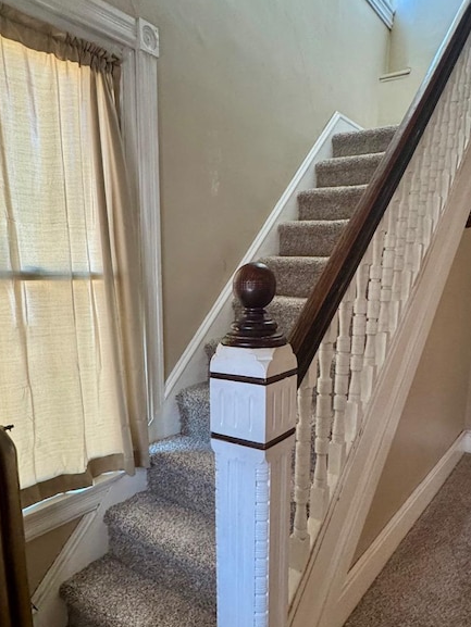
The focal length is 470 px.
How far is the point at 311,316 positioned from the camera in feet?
3.83

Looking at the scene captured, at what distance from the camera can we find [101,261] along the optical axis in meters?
1.66

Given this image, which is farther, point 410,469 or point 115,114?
point 410,469

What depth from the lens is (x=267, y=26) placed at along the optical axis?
105 inches

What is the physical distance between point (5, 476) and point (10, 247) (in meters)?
0.68

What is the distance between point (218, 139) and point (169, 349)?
3.36 feet

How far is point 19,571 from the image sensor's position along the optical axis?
1.19 meters

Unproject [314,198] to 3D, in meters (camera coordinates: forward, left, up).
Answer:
(2.81, -0.46, 0.65)

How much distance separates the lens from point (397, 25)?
4010 millimetres

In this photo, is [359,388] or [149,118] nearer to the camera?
[359,388]

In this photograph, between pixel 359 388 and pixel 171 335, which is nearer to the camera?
pixel 359 388

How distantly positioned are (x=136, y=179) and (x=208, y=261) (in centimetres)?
57

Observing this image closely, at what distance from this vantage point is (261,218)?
2.63 metres

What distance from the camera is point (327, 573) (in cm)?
139

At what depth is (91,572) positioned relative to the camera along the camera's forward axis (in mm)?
1640

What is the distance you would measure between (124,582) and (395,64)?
412 cm

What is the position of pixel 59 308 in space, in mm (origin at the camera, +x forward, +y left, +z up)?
(1537, 581, 13)

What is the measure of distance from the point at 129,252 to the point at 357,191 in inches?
59.1

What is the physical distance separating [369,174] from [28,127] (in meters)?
2.04

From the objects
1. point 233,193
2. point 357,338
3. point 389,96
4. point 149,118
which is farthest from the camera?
point 389,96

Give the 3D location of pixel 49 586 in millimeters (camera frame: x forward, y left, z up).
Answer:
(1541, 666, -976)

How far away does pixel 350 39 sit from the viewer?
11.5ft

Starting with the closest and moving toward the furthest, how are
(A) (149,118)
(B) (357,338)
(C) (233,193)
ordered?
(B) (357,338) < (A) (149,118) < (C) (233,193)
